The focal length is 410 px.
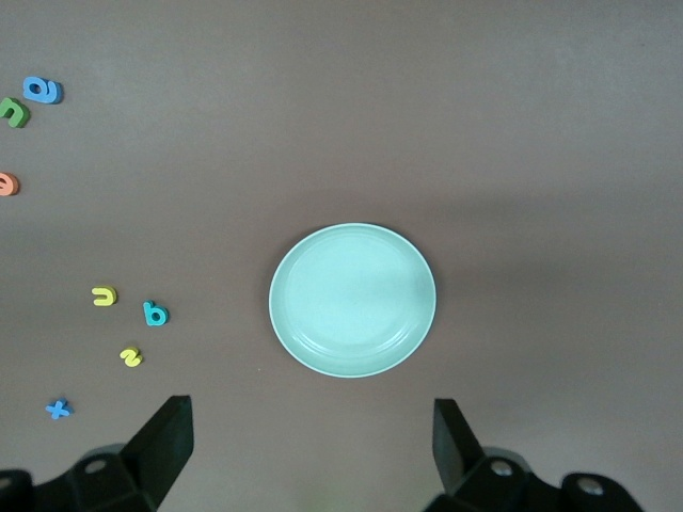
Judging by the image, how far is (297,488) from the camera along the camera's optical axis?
603mm

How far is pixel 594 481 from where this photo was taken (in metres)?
0.096

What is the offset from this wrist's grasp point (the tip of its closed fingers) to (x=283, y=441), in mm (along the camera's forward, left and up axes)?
(412, 74, -197)

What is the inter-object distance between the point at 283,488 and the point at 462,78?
23.51 inches

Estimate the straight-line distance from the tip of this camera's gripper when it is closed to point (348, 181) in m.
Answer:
0.342

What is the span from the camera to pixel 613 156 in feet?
1.563

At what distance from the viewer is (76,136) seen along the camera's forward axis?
0.448m

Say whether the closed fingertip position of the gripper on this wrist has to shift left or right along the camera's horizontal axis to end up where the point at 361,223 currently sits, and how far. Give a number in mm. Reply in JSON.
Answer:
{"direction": "right", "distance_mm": 30}

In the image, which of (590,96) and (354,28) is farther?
(590,96)

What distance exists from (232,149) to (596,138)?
0.414 m

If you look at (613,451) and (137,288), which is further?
(613,451)

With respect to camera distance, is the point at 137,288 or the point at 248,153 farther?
the point at 137,288

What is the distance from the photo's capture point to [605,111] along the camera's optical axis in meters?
0.462

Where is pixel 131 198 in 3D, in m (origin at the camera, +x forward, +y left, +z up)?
(0.470, 0.243, 0.067)

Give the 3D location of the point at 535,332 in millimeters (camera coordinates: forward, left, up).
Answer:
(540, -251, -98)

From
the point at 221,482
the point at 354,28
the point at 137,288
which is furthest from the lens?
the point at 221,482

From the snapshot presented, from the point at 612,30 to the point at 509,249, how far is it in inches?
10.10

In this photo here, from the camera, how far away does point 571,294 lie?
526 millimetres

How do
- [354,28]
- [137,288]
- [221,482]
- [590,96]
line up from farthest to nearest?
[221,482] > [137,288] > [590,96] > [354,28]

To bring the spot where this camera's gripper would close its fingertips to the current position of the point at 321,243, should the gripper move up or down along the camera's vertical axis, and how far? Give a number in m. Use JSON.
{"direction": "up", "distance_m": 0.076}

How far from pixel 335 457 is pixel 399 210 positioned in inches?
14.33

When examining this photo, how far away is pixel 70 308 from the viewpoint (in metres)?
0.506

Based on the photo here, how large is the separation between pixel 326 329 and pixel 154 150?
0.288 meters

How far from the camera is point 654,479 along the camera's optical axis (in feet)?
2.043

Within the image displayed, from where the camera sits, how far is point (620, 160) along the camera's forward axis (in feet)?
1.569

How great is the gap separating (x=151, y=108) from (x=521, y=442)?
0.650 m

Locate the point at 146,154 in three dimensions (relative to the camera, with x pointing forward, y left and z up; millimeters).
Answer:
(456, 219, 115)
